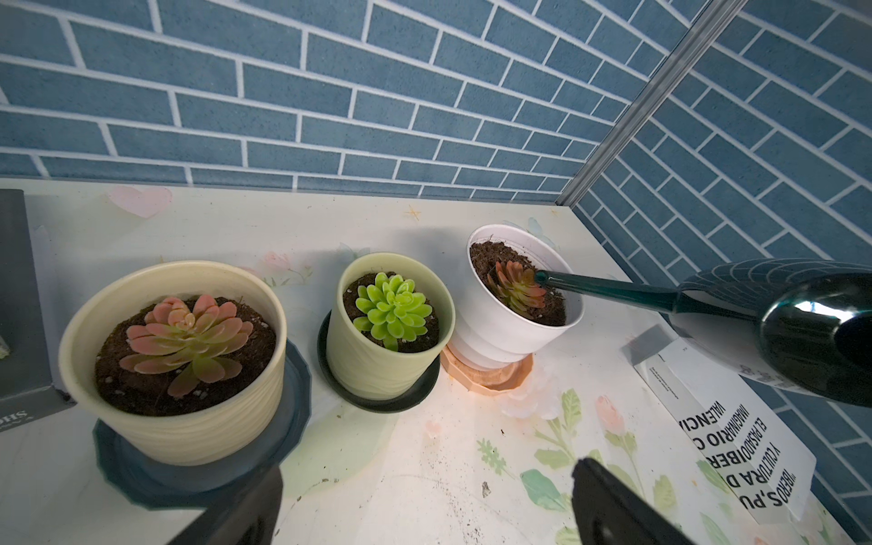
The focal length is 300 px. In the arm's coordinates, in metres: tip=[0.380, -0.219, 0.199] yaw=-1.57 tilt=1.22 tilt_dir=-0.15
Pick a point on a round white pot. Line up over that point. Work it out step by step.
Round white pot: pixel (509, 329)
Spot straight below the gripper: (330, 529)
Offset right in the image ≈ 0.110 m
Offset up in the image ≈ 0.126 m
Image right, in the arm's axes = (cos(yaw), sin(yaw)) = (cos(-1.57), sin(-1.57)) = (0.001, -1.000)
Image up, in the arm's axes = (-sin(yaw), cos(yaw)) = (1.000, 0.001)
Move = offset right * image right + offset up * image up = 0.110 * (0.001, -1.000) + 0.126 * (1.000, 0.001) = (0.126, -0.110) m
Target = tip + move = (0.380, -0.219) + (0.126, -0.110) = (0.506, -0.329) m
Length of the move = sqrt(0.126^2 + (-0.110)^2) = 0.167 m
Lined up before the move (within 0.02 m)? 0.167 >= 0.02, so no
